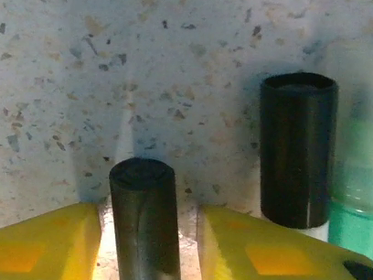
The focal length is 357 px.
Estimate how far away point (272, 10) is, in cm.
7.8
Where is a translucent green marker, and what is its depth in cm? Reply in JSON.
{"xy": [365, 165], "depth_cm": 7.6}
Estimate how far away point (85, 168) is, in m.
0.09
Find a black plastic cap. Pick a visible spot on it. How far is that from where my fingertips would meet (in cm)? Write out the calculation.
Where the fingertips would meet: at (145, 222), depth ≈ 9.3 cm
Black plastic cap: at (296, 148), depth ≈ 7.2 cm
Forward = object depth − fingertip depth = 7.2 − 9.3 = -2.1 cm
Right of the fingertips ≈ 3.0 cm
Down from the fingertips ≈ -2.3 cm
Distance = √(forward² + right² + down²) = √((-2.1)² + 3.0² + (-2.3)²) = 4.3 cm
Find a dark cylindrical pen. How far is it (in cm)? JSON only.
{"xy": [143, 193], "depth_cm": 7.6}
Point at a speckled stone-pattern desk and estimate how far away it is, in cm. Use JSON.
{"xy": [32, 10], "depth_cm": 7.8}
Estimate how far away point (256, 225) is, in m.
0.07
